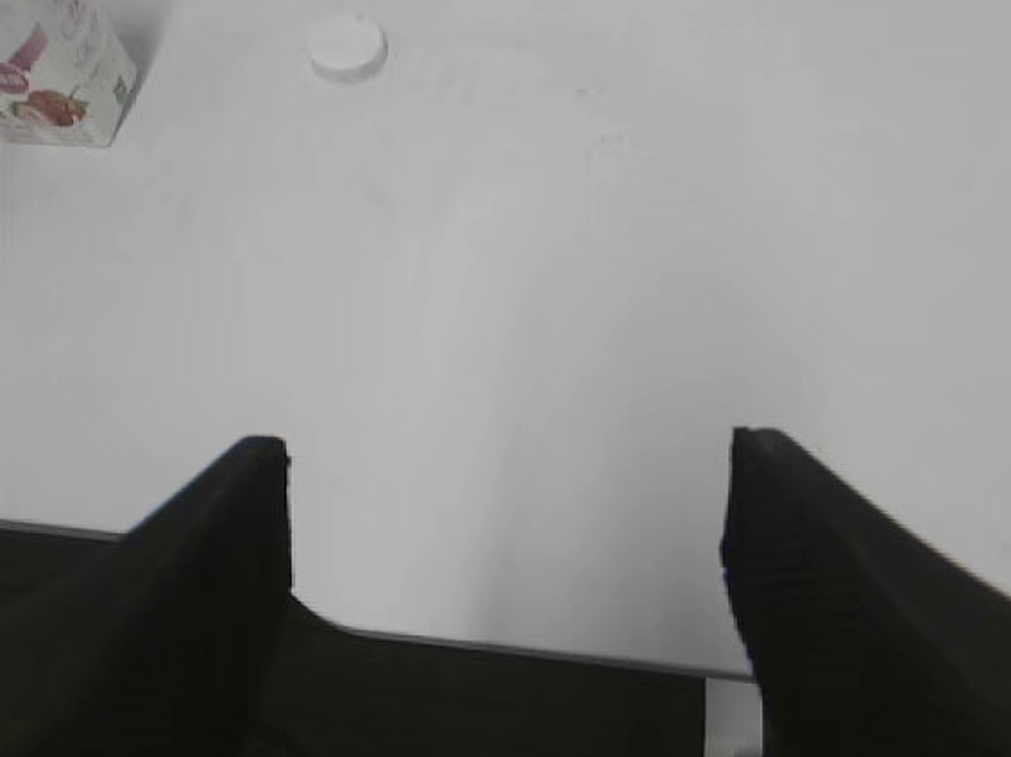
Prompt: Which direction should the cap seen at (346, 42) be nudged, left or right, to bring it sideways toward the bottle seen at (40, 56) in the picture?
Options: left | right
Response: left

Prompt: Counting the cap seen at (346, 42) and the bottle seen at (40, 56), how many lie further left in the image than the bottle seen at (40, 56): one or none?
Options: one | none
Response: none

